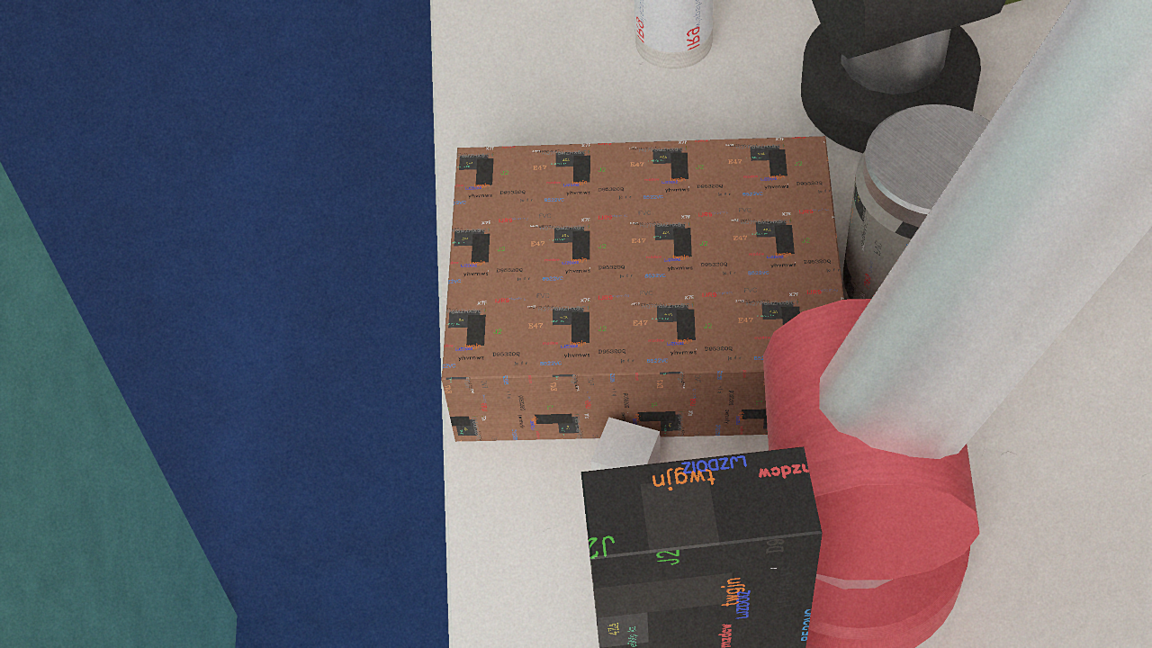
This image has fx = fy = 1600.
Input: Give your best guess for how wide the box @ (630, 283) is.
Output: Just about 8.2 inches.
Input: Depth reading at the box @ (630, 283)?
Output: 33.3 inches from the camera.
